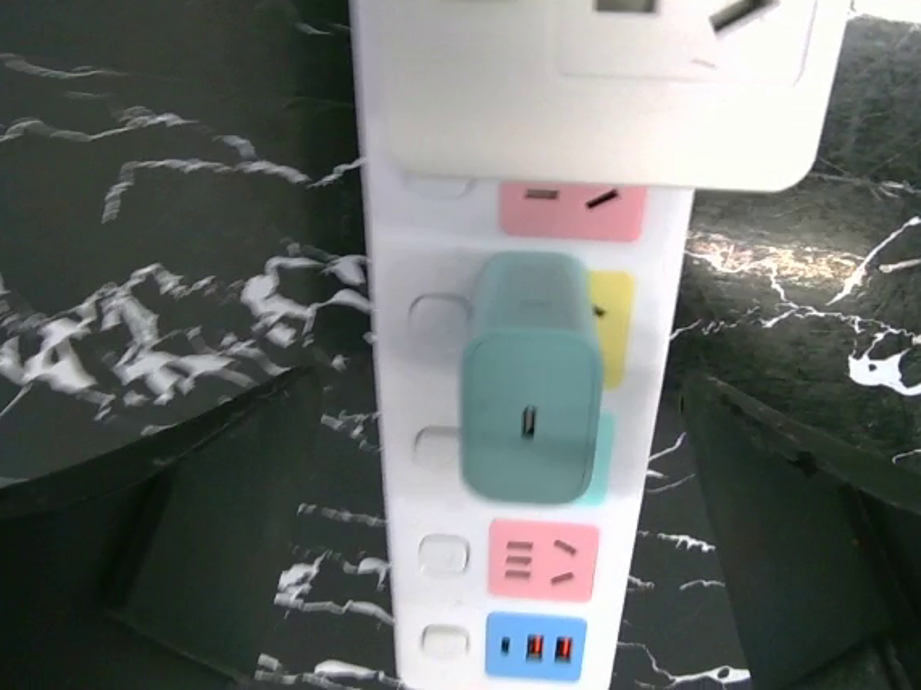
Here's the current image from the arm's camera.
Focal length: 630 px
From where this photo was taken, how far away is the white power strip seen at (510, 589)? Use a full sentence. The range from the camera to the white power strip seen at (510, 589) is 8.0in.
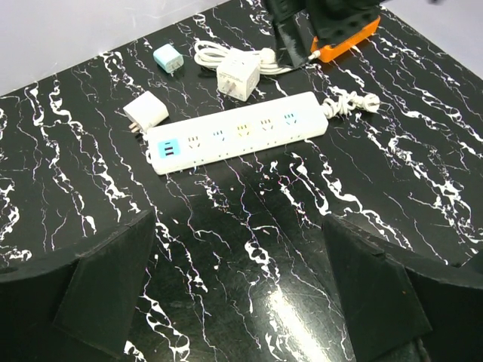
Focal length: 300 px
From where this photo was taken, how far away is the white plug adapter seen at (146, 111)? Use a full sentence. The range from the camera to the white plug adapter seen at (146, 111) is 20.0in.
